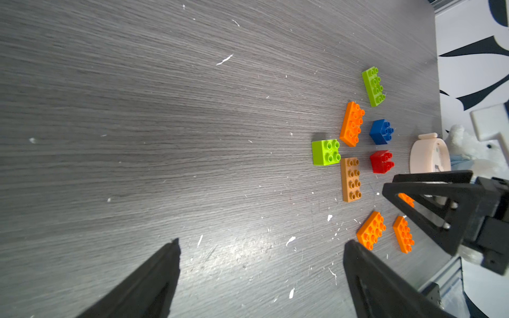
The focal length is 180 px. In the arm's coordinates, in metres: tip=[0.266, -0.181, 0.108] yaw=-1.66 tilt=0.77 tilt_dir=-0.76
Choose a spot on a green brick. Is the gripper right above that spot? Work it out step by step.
Green brick: at (370, 75)
Spot straight below the gripper: (208, 217)
Error right in the image ≈ 0.281 m
Error up in the image ≈ 0.206 m
Image right, in the arm's axes = (cos(yaw), sin(yaw)) = (cos(-1.66), sin(-1.66)) = (-0.089, -0.996)
Image up, in the arm's axes = (-sin(yaw), cos(yaw)) = (0.996, -0.089)
Move = error right × image right + error up × image up = 0.281 × (-0.089, -0.996) + 0.206 × (0.996, -0.089) = (0.180, -0.298) m
Target = tip + move = (0.266, -0.181) + (0.180, -0.298) = (0.446, -0.479) m
Distance to move = √(0.180² + (-0.298)²) = 0.348 m
Lined up (within 0.02 m)? 0.348 ≥ 0.02, so no
